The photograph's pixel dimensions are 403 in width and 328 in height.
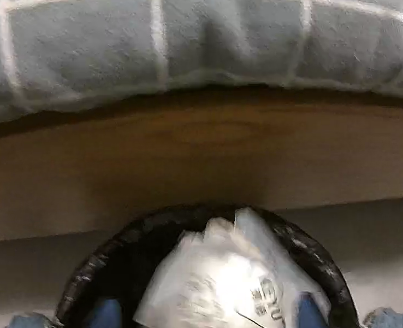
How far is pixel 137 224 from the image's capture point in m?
0.27

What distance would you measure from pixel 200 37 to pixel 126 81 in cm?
2.8

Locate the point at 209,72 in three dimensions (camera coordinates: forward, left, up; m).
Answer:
(0.116, -0.003, 0.032)

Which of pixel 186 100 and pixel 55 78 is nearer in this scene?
pixel 55 78

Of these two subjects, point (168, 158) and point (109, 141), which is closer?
point (109, 141)

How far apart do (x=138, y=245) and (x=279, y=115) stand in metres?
0.17

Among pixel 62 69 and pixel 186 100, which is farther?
pixel 186 100

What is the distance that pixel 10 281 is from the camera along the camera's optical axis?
49.3 cm

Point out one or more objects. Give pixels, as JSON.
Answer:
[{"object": "white packet", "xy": [223, 327]}]

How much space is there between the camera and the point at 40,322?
1.494 feet

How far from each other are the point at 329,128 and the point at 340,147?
0.03m

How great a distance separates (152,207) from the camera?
27.3cm

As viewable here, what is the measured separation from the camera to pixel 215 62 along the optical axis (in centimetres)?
11.1

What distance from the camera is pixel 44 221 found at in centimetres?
26.3

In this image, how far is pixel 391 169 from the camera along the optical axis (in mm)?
254

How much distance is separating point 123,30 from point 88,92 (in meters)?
0.03

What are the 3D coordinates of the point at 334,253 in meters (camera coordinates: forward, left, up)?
(0.552, -0.239, -0.153)

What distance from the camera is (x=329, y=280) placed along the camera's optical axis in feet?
0.89
